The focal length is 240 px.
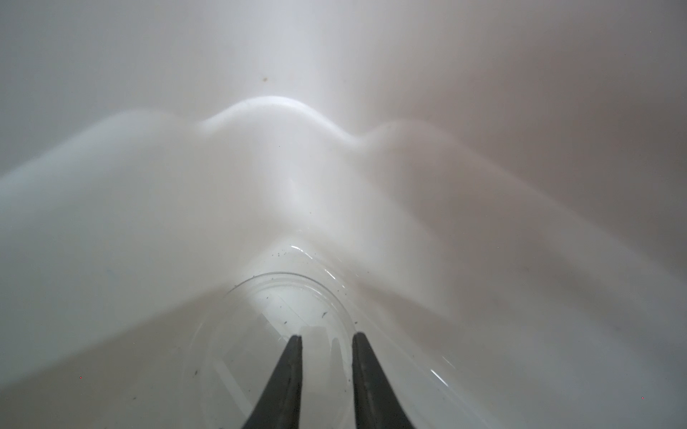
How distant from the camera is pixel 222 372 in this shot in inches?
5.15

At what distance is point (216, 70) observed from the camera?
0.203 ft

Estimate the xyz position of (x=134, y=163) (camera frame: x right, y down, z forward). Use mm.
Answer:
(-49, -11, 61)

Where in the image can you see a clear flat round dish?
[282,297]

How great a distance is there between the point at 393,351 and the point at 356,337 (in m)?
0.064

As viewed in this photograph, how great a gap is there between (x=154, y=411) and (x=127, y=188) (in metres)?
0.123

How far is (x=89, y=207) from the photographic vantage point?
6.0cm

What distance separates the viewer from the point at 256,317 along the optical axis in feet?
0.470

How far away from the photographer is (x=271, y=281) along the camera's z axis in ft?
0.498

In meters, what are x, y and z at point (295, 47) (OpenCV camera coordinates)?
(-0.008, -0.039, 0.061)

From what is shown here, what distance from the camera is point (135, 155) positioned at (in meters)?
0.060

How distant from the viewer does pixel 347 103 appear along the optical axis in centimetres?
6.4

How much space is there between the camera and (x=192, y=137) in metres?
0.068

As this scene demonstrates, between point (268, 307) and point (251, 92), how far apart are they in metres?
0.117

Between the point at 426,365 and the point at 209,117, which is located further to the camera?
the point at 426,365

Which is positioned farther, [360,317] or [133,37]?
[360,317]

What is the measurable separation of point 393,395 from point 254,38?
0.094 meters

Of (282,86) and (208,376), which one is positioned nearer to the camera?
(282,86)
